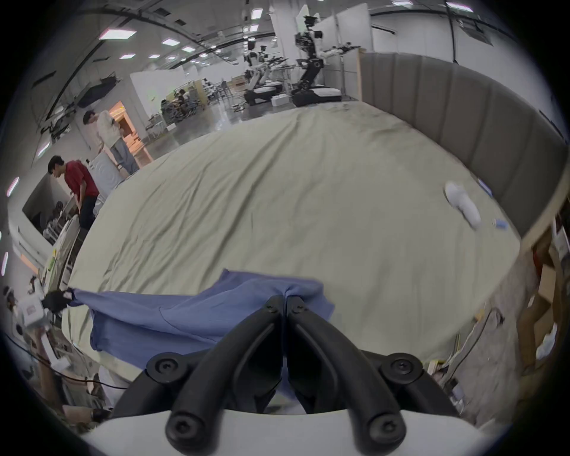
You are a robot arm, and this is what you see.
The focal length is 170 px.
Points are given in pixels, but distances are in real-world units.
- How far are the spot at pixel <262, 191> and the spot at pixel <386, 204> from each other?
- 27.7 centimeters.
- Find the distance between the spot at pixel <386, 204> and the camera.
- 30.4 centimeters.
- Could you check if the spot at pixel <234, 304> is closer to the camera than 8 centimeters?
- No.
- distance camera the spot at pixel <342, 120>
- 61.2 centimeters.
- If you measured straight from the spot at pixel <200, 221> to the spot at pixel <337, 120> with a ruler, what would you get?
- 66.8 centimeters.
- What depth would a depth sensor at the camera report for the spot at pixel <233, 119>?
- 273.4 centimeters.
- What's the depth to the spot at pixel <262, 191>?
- 39.1 centimeters.
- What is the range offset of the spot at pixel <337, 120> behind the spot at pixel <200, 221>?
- 24.4 centimeters.
